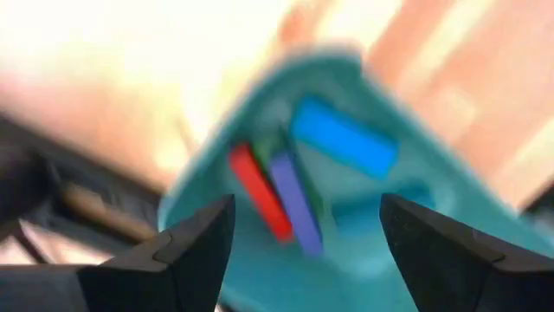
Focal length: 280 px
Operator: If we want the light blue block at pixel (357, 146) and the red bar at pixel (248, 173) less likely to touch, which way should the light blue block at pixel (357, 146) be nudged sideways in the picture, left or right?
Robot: Right.
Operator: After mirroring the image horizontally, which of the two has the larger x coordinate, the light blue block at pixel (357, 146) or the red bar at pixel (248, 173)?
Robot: The red bar.
